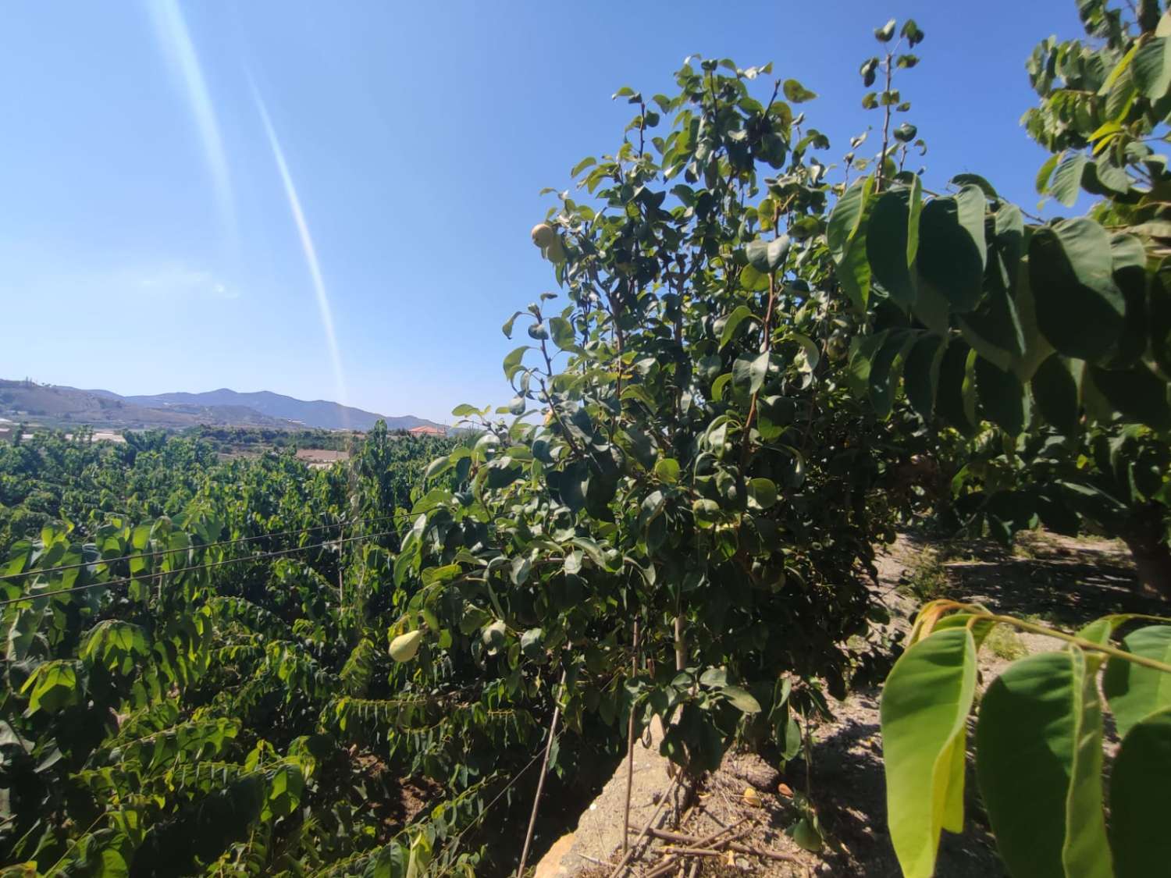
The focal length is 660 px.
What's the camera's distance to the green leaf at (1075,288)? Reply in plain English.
The green leaf at (1075,288) sits about 71.5 centimeters away.
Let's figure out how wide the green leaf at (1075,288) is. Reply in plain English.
Probably around 8.8 centimeters.
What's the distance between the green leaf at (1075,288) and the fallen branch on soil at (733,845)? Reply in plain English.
Best guess: 154.8 centimeters.
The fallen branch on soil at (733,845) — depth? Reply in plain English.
Estimated at 167.7 centimeters.
